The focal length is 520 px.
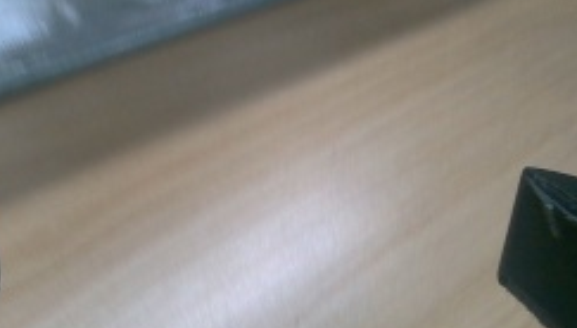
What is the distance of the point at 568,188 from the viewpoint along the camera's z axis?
0.279 ft

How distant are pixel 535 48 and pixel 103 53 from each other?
239 mm

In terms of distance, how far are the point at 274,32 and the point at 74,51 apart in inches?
4.09

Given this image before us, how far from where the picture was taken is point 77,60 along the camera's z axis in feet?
0.773

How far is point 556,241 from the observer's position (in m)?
0.082

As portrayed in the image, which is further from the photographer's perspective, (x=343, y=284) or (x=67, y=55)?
(x=67, y=55)

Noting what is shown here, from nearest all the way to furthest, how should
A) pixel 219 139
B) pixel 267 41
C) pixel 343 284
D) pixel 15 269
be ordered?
1. pixel 15 269
2. pixel 343 284
3. pixel 219 139
4. pixel 267 41

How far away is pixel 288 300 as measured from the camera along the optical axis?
0.594ft

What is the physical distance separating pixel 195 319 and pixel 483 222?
126mm

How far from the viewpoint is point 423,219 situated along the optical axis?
21.8 cm

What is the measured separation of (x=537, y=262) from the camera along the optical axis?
8.5 cm

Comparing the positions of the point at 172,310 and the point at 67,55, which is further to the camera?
the point at 67,55

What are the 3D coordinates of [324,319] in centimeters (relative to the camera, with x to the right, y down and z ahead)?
(1.2, 5.4, 17.9)

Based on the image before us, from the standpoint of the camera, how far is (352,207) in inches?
8.42

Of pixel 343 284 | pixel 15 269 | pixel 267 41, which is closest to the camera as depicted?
pixel 15 269

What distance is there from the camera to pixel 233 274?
0.183 meters

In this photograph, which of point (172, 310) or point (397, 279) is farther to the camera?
point (397, 279)

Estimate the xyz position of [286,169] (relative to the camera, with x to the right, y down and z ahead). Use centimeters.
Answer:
(-0.2, 0.3, 22.0)

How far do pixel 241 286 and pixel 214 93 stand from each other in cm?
9.9

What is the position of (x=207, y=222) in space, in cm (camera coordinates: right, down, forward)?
(-3.1, 2.2, 19.4)

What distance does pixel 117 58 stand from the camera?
24.3 centimetres

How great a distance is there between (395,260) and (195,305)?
0.257 ft

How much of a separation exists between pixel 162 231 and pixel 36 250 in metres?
0.045
